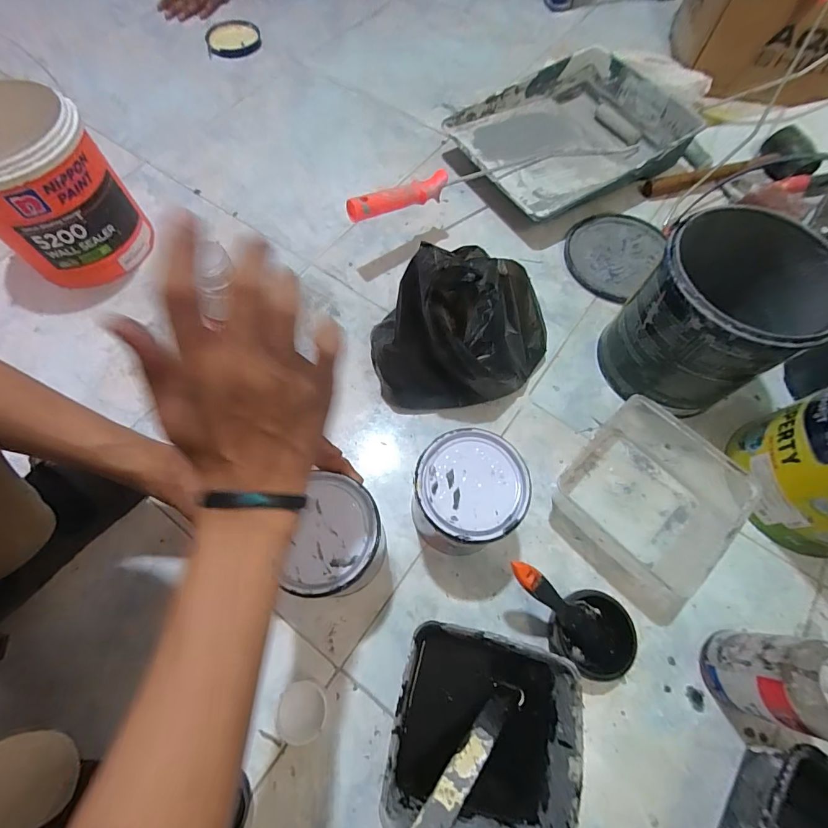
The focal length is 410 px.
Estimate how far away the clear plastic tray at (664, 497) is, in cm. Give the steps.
Opposite edges: (581, 449), (718, 562)
Actual size ~ 20.7 cm
Size in pixels = sqrt((718 - 581)**2 + (562 - 449)**2) = 178 px
Distance from the camera = focal length * actual size / size in pixels = 410 * 20.7 / 178 = 47.7 cm
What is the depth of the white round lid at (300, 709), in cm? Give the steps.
Opposite edges: (300, 680), (300, 746)
Actual size ~ 6.5 cm
Size in pixels = 746 - 680 = 66 px
Distance from the camera = focal length * actual size / size in pixels = 410 * 6.5 / 66 = 40.4 cm
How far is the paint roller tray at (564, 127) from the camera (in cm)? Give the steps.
Opposite edges: (442, 125), (703, 123)
Actual size ~ 45.9 cm
Size in pixels = sqrt((703 - 442)**2 + (125 - 123)**2) = 261 px
Distance from the camera = focal length * actual size / size in pixels = 410 * 45.9 / 261 = 72.1 cm
